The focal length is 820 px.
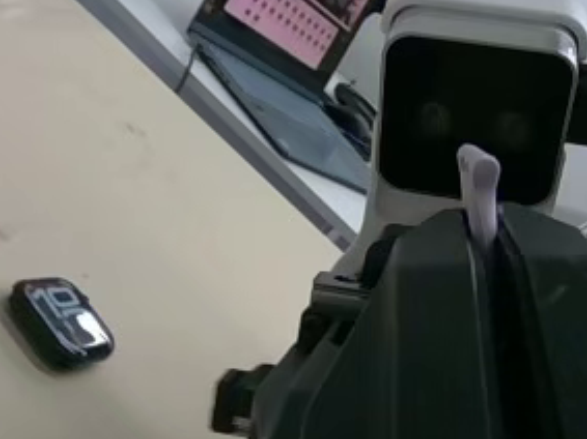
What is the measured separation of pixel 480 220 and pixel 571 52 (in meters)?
0.087

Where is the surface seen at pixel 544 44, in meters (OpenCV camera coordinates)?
(0.050, -0.035, 0.158)

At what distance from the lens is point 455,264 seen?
7.6 centimetres

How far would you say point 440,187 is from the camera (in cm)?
18.5

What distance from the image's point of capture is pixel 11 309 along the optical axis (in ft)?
1.052

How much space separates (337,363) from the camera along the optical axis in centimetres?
7.1

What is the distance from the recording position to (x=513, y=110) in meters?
0.167

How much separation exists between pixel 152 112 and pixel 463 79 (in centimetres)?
47.2

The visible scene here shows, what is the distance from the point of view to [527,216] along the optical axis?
8.7 cm

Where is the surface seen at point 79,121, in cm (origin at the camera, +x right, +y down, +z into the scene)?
(-12.5, -5.9, 50.3)

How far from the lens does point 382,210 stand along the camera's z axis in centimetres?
19.4

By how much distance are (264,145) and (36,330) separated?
2.221 feet

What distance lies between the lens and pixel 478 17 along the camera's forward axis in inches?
6.40

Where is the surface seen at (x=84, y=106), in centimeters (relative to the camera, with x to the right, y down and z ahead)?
(-12.8, -7.1, 52.6)

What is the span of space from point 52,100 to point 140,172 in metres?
0.065

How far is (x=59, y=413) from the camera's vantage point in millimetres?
300

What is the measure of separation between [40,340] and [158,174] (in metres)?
0.228
